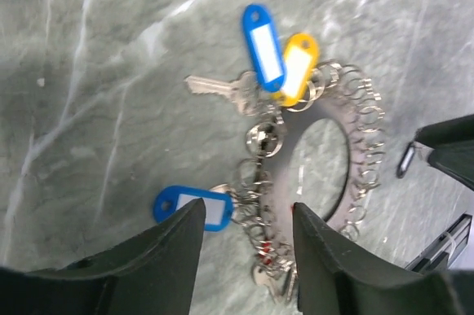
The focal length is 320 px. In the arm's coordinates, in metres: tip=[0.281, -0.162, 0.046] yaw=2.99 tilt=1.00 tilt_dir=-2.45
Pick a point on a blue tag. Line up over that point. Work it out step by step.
Blue tag: at (259, 32)
Where the gripper would land: (203, 193)
Gap right in the picture: about 0.035 m
Gap up in the picture: about 0.086 m
Picture right, in the arm's axes = (cos(yaw), sin(yaw)) = (cos(2.99), sin(2.99)) = (-0.989, 0.151)
Picture up, in the arm's axes = (-sin(yaw), cos(yaw)) = (-0.151, -0.989)
Move = gap right * picture right + gap up * picture up = 0.035 * (-0.989, 0.151) + 0.086 * (-0.151, -0.989) = (-0.048, -0.080) m
New position = tip + move = (0.281, -0.162) + (-0.048, -0.080) = (0.233, -0.242) m
Distance to move = sqrt((-0.048)^2 + (-0.080)^2) = 0.093 m
Already lined up (within 0.02 m)? 0.093 >= 0.02, so no
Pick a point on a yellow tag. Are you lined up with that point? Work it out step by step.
Yellow tag: at (302, 51)
Where the gripper would land: (203, 193)
Gap right in the picture: about 0.071 m
Gap up in the picture: about 0.081 m
Picture right, in the arm's axes = (cos(yaw), sin(yaw)) = (cos(2.99), sin(2.99)) = (-0.989, 0.151)
Picture up, in the arm's axes = (-sin(yaw), cos(yaw)) = (-0.151, -0.989)
Move = gap right * picture right + gap up * picture up = 0.071 * (-0.989, 0.151) + 0.081 * (-0.151, -0.989) = (-0.082, -0.069) m
New position = tip + move = (0.281, -0.162) + (-0.082, -0.069) = (0.199, -0.231) m
Distance to move = sqrt((-0.082)^2 + (-0.069)^2) = 0.107 m
Lined up (within 0.02 m)? 0.107 >= 0.02, so no
